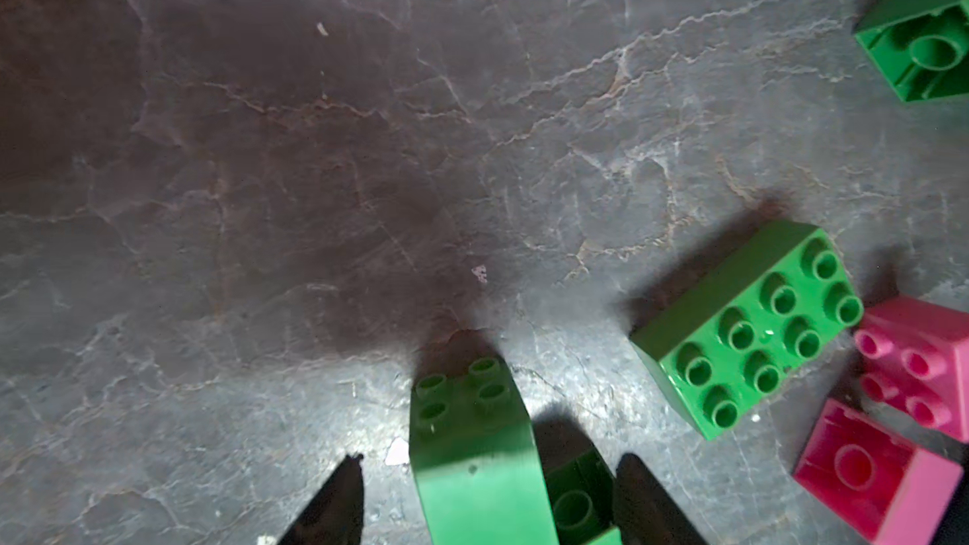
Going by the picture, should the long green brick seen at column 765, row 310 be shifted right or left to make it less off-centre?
left
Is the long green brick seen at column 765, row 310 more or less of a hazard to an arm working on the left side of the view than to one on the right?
less
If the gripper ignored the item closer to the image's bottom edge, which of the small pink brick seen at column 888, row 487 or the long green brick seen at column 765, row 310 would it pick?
the long green brick
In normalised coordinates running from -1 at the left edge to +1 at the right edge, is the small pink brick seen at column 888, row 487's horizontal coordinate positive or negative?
positive
